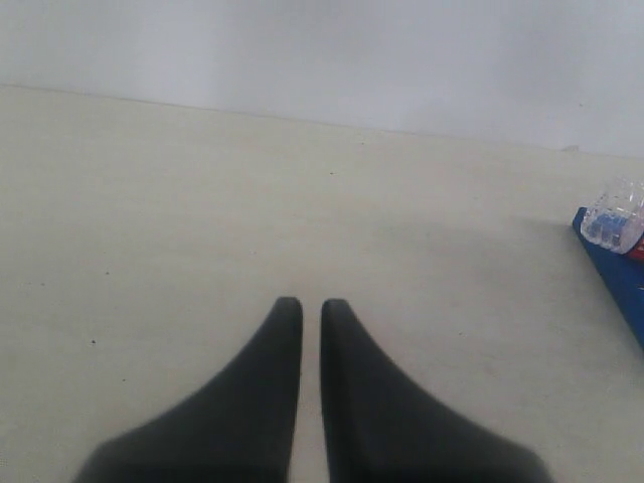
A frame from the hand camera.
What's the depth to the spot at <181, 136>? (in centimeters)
~59.1 cm
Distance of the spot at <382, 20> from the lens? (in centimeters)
~58.7 cm
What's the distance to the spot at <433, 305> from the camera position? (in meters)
~0.396 m
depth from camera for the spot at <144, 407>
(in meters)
~0.295 m
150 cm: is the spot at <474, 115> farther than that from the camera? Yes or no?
no
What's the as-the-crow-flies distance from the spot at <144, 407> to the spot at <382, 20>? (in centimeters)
~48.6 cm
